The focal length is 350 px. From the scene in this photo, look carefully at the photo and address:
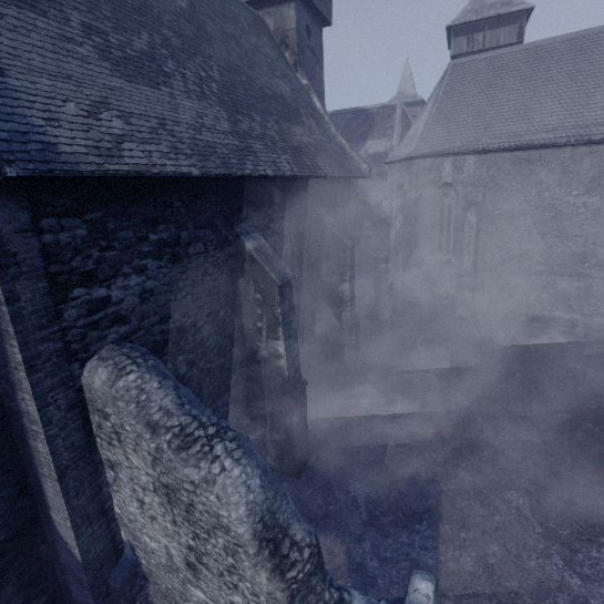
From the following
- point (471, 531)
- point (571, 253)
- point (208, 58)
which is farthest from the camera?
point (571, 253)

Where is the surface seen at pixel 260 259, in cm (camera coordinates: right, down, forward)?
(-83, -87, 716)

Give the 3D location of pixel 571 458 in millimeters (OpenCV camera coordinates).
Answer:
(6468, 3722, 8687)

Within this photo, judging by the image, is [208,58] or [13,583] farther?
[208,58]

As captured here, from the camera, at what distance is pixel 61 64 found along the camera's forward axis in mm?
4746

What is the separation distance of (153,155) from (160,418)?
3594 millimetres

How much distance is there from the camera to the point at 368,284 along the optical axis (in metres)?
15.8

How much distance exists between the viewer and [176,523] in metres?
4.51

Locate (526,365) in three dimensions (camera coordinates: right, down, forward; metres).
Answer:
(8.08, 2.23, 12.82)

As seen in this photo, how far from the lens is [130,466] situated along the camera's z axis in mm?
4651

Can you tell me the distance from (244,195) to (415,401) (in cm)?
806

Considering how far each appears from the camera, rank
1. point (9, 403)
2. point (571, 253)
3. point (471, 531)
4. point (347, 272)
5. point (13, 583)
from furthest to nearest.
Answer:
1. point (571, 253)
2. point (347, 272)
3. point (471, 531)
4. point (13, 583)
5. point (9, 403)

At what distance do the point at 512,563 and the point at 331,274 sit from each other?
25.6 feet

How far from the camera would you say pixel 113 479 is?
5024mm

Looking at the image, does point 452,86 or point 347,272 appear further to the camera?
point 452,86

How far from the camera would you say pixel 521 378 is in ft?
39.5

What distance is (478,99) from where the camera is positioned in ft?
52.7

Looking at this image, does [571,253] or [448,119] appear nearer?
[571,253]

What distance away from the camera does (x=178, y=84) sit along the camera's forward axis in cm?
684

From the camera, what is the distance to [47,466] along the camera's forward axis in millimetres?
4495

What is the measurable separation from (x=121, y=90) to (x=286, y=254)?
16.8 feet

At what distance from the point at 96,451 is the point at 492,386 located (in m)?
11.3

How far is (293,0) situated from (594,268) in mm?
16071
